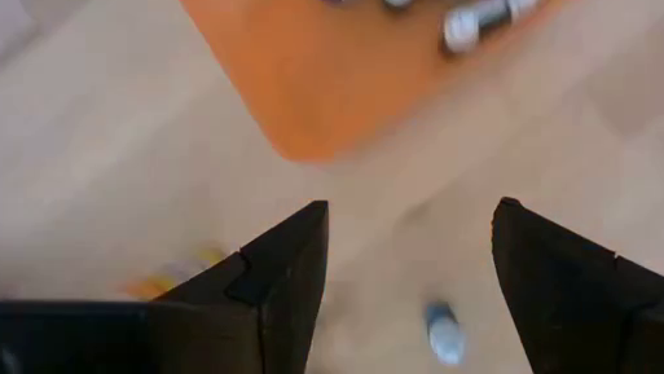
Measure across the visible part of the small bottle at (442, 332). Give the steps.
Actual size ≈ 1.9 cm
Edges: (429, 335), (462, 330)
Apparent size = √((462 − 429)² + (335 − 330)²) = 33 px
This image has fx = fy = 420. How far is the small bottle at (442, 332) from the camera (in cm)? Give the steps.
Depth = focal length × actual size / apparent size = 420 × 1.9 / 33 = 24.2 cm
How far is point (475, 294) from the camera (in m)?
0.261
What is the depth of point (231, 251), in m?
0.073
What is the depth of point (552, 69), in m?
0.261
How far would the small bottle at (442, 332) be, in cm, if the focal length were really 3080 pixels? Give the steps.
Depth = focal length × actual size / apparent size = 3080 × 1.9 / 33 = 177.3 cm
